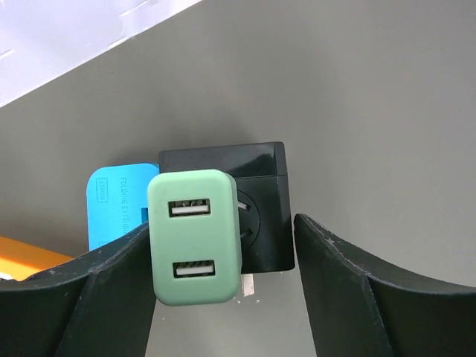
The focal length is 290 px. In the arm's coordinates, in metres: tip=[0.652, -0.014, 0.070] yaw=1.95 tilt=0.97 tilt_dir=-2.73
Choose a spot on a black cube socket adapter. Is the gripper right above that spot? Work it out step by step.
Black cube socket adapter: at (256, 165)
Going straight down, the gripper lands at: (230, 220)
Offset right in the image: about 0.013 m
Offset up in the image: about 0.024 m
Image right, in the arm's axes = (cos(yaw), sin(yaw)) = (cos(1.95), sin(1.95)) = (-0.370, 0.929)
Image up, in the arm's axes = (-sin(yaw), cos(yaw)) = (-0.929, -0.370)
Move = offset right * image right + offset up * image up = 0.013 * (-0.370, 0.929) + 0.024 * (-0.929, -0.370) = (-0.027, 0.003) m
Target = tip + move = (0.652, -0.014) + (-0.027, 0.003) = (0.625, -0.011) m
Distance to move = sqrt((-0.027)^2 + 0.003^2) = 0.027 m
Lined up (within 0.02 m)? 0.027 >= 0.02, so no
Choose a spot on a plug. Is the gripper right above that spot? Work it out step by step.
Plug: at (194, 230)
Going straight down, the gripper lands at: (230, 220)
Offset right in the image: about -0.006 m
Offset up in the image: about -0.001 m
Image right, in the arm's axes = (cos(yaw), sin(yaw)) = (cos(1.95), sin(1.95)) = (-0.370, 0.929)
Image up, in the arm's axes = (-sin(yaw), cos(yaw)) = (-0.929, -0.370)
Move = offset right * image right + offset up * image up = -0.006 * (-0.370, 0.929) + (-0.001) * (-0.929, -0.370) = (0.003, -0.005) m
Target = tip + move = (0.652, -0.014) + (0.003, -0.005) = (0.655, -0.019) m
Distance to move = sqrt(0.003^2 + (-0.005)^2) = 0.006 m
Lined up (within 0.02 m)? 0.006 < 0.02, so yes
